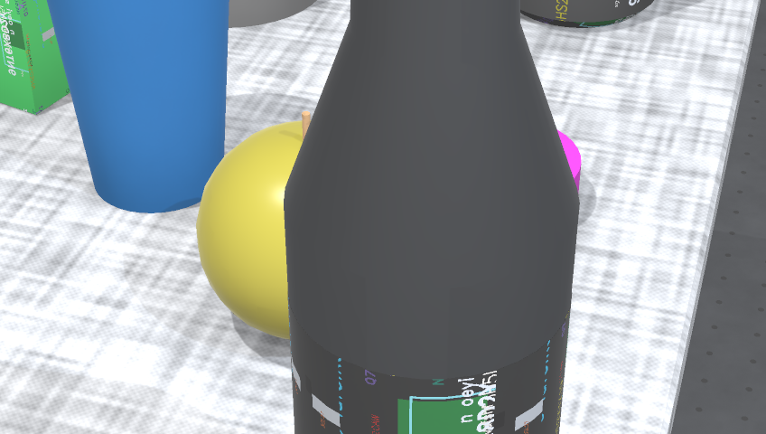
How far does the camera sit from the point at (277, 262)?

About 43 centimetres

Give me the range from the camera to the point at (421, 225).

About 27 centimetres

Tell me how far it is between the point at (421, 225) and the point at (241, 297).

About 18 centimetres

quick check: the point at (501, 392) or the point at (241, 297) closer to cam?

The point at (501, 392)

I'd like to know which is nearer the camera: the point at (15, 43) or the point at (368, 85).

The point at (368, 85)

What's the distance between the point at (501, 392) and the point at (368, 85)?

About 7 centimetres

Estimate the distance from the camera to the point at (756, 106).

About 212 centimetres

